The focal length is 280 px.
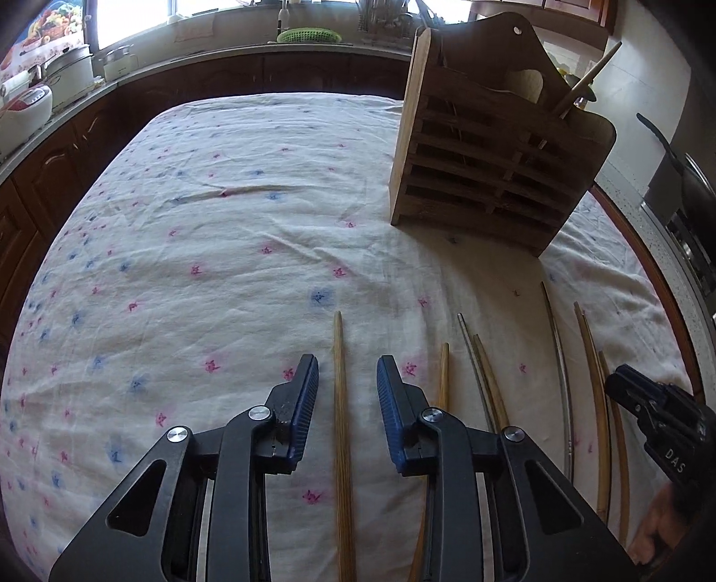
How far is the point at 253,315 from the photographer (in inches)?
5.41

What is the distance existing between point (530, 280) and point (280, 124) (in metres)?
0.310

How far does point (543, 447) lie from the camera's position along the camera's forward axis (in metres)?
0.106

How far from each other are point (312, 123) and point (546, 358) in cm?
33.6

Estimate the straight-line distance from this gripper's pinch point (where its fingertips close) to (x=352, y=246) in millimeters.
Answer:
77

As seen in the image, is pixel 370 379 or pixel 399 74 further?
pixel 399 74

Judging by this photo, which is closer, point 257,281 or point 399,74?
point 257,281

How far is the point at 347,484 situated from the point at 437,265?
5.43 inches

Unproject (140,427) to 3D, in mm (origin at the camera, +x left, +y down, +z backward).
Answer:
(98, 64, -94)

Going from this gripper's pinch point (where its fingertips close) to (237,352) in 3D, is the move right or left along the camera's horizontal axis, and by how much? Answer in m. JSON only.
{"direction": "left", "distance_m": 0.051}

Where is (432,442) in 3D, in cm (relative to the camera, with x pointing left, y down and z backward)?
(-2.6, 4.3, -6.9)

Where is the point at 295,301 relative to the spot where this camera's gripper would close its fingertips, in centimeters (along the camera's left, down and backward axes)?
(2.6, -3.1, -1.5)

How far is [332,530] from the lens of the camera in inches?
3.25

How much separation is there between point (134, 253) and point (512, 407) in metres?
0.256

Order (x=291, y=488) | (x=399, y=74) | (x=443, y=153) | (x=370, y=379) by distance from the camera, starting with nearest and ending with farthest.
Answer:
(x=291, y=488) < (x=370, y=379) < (x=443, y=153) < (x=399, y=74)

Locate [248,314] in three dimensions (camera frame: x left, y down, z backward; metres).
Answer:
(0.050, 0.011, -0.137)

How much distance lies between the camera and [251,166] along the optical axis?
0.220m

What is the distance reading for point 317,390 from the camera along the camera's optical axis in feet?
0.383

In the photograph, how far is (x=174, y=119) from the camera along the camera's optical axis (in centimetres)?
30.4

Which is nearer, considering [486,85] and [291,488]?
[291,488]

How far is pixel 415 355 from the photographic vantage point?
13.4cm

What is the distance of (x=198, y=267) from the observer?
0.150 m

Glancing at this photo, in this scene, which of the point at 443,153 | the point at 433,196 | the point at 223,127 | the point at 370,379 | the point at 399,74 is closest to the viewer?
the point at 370,379

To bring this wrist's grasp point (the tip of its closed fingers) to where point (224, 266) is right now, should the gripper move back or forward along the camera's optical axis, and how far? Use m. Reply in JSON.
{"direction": "forward", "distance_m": 0.022}

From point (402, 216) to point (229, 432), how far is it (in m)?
0.174

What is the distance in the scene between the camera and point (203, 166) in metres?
0.218
